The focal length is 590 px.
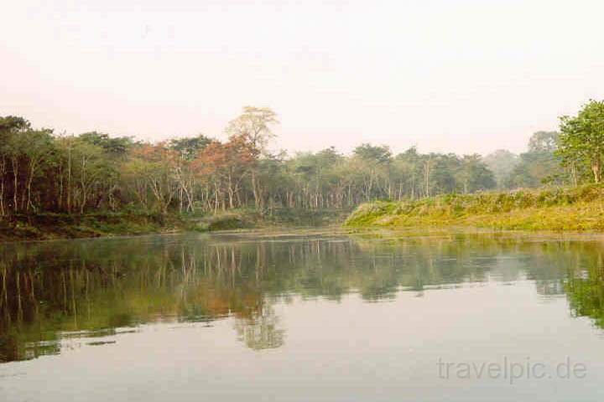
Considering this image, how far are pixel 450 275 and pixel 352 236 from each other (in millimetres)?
22221

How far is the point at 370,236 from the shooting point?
35.4 m

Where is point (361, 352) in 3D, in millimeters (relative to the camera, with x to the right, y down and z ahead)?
(758, 1940, 7504)

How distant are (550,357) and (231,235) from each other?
44.8 metres

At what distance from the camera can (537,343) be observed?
7531mm

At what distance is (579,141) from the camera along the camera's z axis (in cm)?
4450

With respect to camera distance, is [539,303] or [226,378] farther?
[539,303]

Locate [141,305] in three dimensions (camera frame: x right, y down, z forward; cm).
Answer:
(-335, 218, 1222)

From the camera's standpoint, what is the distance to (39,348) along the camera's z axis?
8.52 metres

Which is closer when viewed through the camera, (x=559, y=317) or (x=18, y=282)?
(x=559, y=317)

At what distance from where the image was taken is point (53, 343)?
349 inches

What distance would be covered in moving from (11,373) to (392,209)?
155 feet

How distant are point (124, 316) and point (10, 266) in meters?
15.1

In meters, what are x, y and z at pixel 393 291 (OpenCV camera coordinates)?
(1.97, 1.95, 12.69)

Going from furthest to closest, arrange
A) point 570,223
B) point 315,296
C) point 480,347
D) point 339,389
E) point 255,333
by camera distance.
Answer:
point 570,223 → point 315,296 → point 255,333 → point 480,347 → point 339,389

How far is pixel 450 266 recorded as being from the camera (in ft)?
54.6

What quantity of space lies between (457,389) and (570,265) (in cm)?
1028

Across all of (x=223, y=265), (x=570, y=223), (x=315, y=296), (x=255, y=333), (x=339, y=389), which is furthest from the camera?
(x=570, y=223)

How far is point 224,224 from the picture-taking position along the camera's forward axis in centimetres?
7556

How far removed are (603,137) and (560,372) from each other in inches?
1658

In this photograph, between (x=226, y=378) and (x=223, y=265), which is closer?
(x=226, y=378)

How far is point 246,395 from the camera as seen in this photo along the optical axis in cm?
598

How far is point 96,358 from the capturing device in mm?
7785
